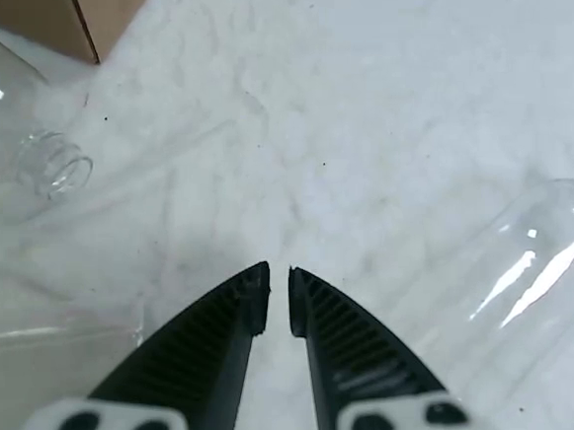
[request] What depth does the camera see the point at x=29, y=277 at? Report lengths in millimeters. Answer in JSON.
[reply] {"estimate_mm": 144}
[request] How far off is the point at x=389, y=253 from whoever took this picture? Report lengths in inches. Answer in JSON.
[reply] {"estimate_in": 6.4}
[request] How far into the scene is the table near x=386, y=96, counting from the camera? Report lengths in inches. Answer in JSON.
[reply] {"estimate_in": 7.3}
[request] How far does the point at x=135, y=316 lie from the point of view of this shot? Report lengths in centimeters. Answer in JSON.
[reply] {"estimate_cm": 14.4}
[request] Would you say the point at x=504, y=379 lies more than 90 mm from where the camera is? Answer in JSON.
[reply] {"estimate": true}
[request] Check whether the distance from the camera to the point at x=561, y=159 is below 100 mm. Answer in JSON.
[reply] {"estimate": false}
